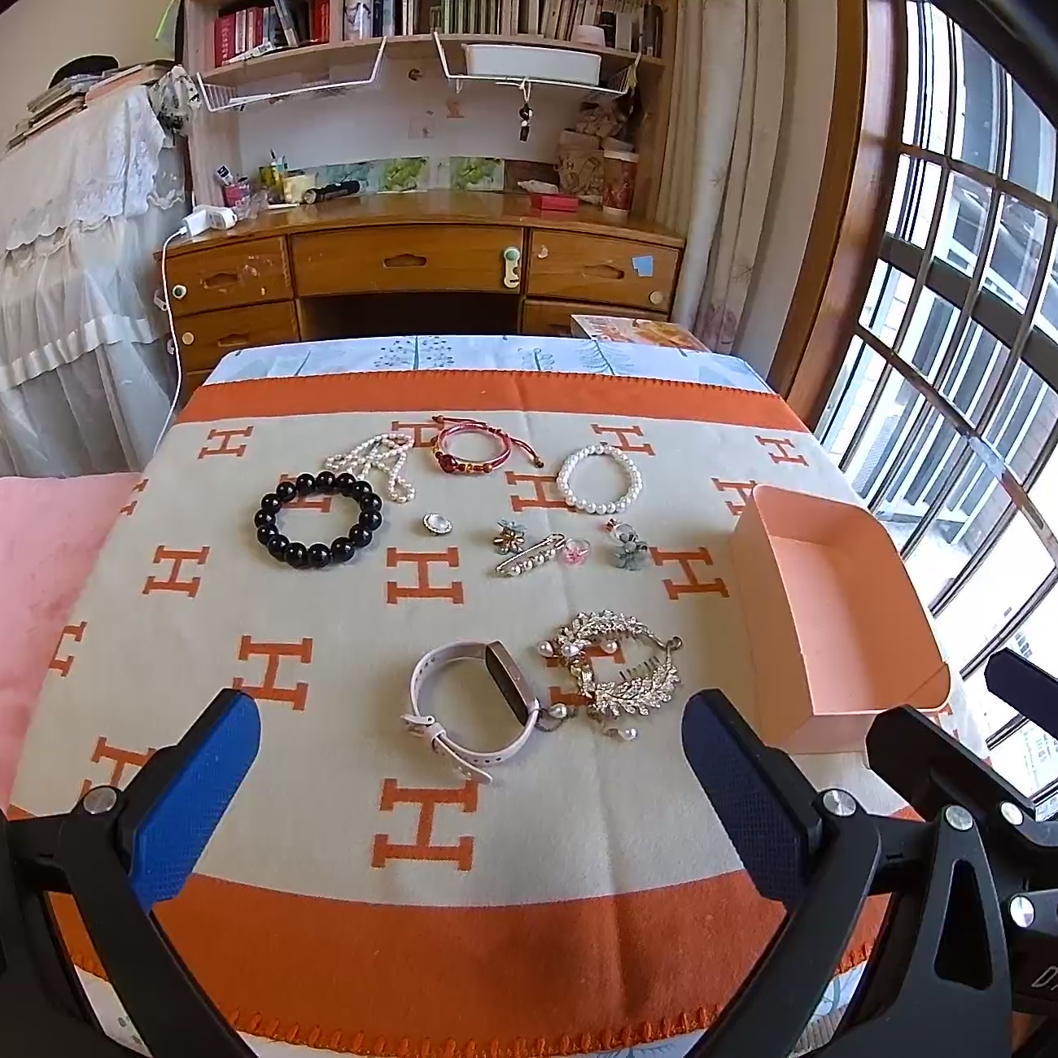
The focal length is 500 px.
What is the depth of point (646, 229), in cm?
87.1
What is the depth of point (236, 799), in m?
0.208
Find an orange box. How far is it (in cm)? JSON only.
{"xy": [842, 640], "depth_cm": 27.0}
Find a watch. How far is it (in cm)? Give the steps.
Position in the image: (503, 670)
Opposite edges: (433, 750), (510, 655)
Size in the image = sqrt((510 - 433)**2 + (750 - 655)**2) = 122 px
Actual size ~ 6.0 cm
Distance = focal length * actual size / size in the image = 500 * 6.0 / 122 = 24.6 cm
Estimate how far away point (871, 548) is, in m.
0.285
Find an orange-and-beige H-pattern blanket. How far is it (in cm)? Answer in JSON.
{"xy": [372, 902], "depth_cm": 18.0}
